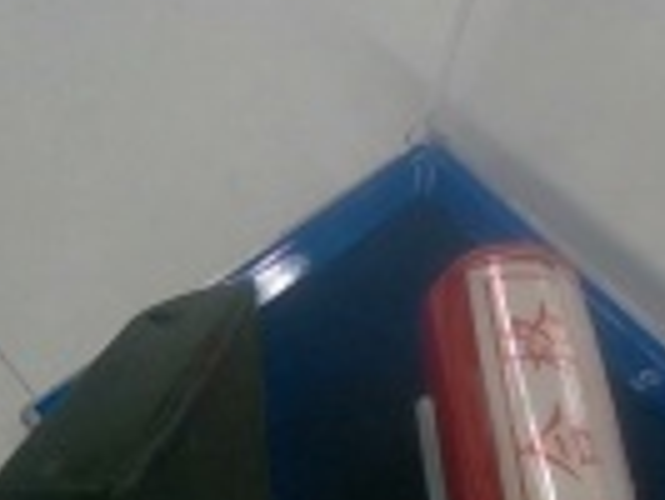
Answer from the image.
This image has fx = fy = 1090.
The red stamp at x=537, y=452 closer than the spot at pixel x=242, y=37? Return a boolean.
true
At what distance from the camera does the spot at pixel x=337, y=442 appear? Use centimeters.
16.9cm
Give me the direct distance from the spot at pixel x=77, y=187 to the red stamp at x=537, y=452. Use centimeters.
13.0cm
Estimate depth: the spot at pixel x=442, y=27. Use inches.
9.4in
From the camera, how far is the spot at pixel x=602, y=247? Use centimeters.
20.2cm
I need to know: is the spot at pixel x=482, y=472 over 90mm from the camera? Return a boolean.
true
